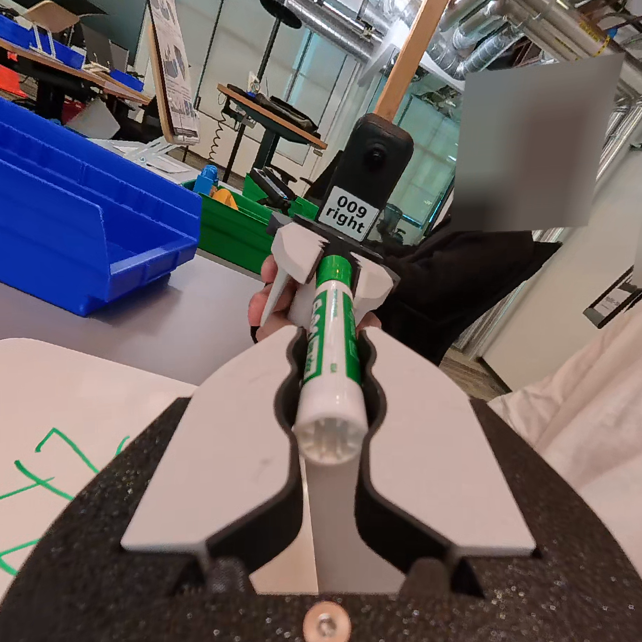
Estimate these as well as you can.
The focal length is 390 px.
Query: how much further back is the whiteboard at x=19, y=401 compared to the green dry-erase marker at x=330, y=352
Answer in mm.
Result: 125mm
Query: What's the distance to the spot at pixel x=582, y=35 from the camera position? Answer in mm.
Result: 2970mm
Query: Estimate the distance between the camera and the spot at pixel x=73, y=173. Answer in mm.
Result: 495mm
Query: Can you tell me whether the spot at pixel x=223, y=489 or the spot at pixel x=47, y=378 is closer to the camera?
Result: the spot at pixel x=223, y=489
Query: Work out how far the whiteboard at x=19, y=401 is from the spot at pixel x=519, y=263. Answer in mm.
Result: 946mm
